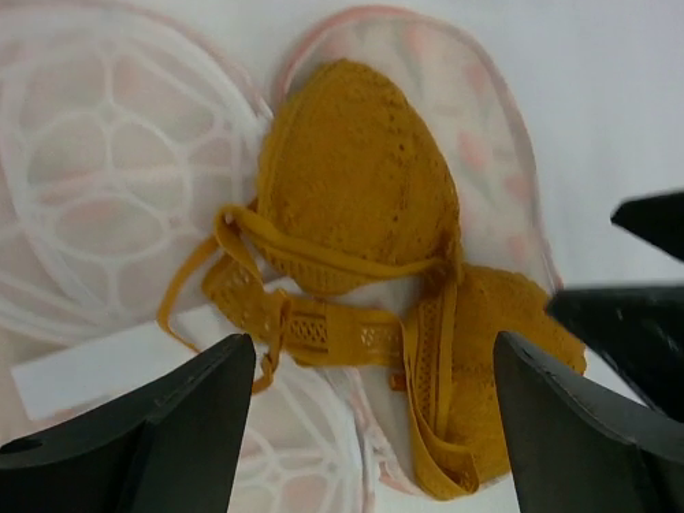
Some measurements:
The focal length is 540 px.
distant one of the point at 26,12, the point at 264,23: The point at 264,23.
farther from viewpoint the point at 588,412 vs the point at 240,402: The point at 240,402.
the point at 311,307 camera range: 0.28 meters.
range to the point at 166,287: 0.26 meters.
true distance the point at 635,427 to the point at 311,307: 0.21 meters.
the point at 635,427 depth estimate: 0.08 meters.
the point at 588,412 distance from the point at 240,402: 0.09 meters.
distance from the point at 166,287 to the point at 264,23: 0.16 meters.
